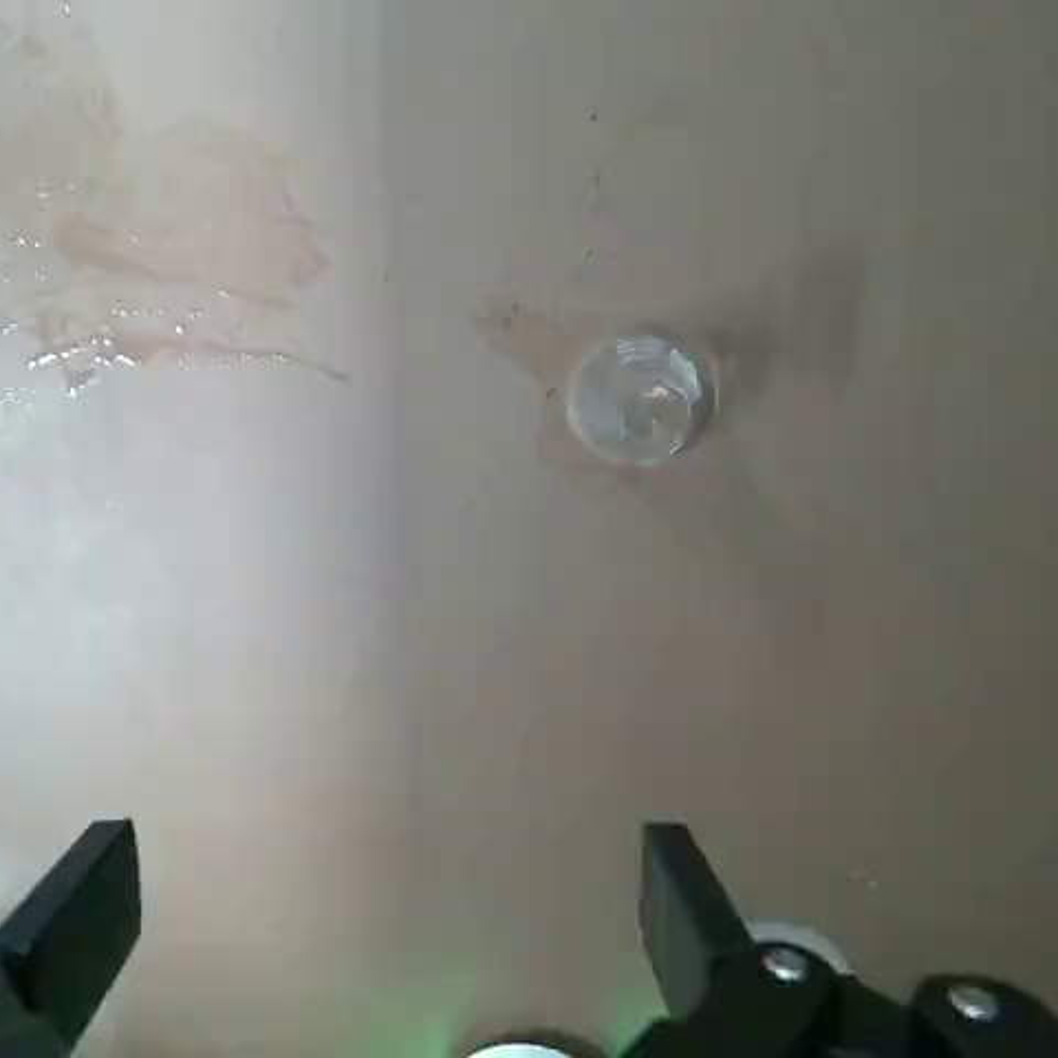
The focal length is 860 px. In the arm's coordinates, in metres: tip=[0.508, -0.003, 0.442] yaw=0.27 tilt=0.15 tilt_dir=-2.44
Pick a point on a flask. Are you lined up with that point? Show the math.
Flask: pixel (644, 400)
Spot straight below the gripper: (522, 498)
Gap right in the image ≈ 0.079 m
Gap up in the image ≈ 0.066 m
Image right, in the arm's axes = (cos(yaw), sin(yaw)) = (cos(0.27), sin(0.27)) = (0.964, 0.267)
Image up, in the arm's axes = (-sin(yaw), cos(yaw)) = (-0.267, 0.964)
Move = gap right × image right + gap up × image up = 0.079 × (0.964, 0.267) + 0.066 × (-0.267, 0.964) = (0.059, 0.085) m
Target = tip + move = (0.508, -0.003) + (0.059, 0.085) = (0.567, 0.082) m
Length of the move = √(0.059² + 0.085²) = 0.103 m
Lined up (within 0.02 m)? 0.103 ≥ 0.02, so no
